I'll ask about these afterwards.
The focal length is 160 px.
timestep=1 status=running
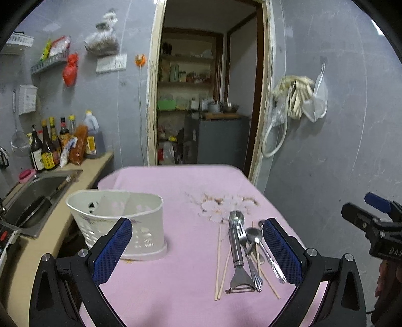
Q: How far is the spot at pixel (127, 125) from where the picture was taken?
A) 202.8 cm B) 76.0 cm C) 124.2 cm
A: B) 76.0 cm
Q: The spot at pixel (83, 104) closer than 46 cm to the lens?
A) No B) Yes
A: A) No
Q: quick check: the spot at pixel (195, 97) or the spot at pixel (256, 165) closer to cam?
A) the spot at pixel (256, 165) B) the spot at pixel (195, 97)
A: A) the spot at pixel (256, 165)
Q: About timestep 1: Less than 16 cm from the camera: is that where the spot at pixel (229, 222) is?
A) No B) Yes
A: A) No
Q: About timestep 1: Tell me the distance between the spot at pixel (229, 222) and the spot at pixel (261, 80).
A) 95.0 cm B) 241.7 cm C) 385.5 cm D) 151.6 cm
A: A) 95.0 cm
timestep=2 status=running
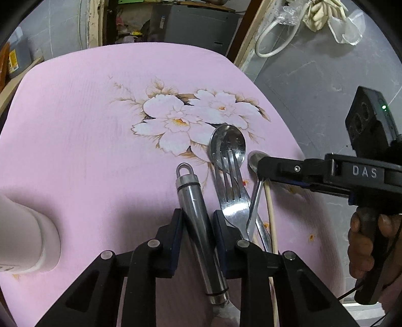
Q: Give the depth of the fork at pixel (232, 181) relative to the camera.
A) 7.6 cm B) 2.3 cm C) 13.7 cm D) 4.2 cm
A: C) 13.7 cm
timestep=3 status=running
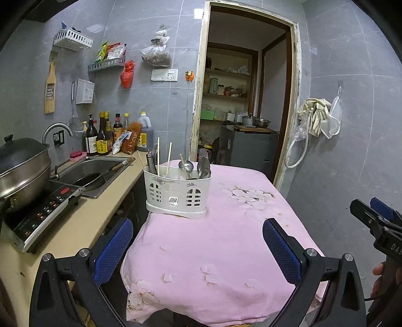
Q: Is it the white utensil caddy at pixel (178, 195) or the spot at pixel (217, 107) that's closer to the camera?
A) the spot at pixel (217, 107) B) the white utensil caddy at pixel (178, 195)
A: B) the white utensil caddy at pixel (178, 195)
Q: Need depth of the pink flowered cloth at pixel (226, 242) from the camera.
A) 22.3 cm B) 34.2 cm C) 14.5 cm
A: B) 34.2 cm
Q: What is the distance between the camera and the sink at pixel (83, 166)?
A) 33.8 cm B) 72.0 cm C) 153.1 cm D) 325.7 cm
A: B) 72.0 cm
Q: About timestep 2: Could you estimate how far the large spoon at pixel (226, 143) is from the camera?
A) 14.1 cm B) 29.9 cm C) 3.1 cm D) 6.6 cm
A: A) 14.1 cm
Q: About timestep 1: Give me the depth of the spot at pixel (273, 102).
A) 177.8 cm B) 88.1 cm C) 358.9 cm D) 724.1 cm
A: B) 88.1 cm
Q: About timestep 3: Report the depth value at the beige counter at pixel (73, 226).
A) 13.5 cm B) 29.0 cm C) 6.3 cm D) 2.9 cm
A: B) 29.0 cm
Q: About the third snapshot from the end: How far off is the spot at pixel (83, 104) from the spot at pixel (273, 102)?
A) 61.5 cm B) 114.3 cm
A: B) 114.3 cm
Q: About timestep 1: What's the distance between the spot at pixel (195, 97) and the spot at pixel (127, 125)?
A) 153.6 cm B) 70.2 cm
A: A) 153.6 cm
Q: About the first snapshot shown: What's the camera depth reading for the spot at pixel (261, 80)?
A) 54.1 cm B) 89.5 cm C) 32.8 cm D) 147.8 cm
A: B) 89.5 cm
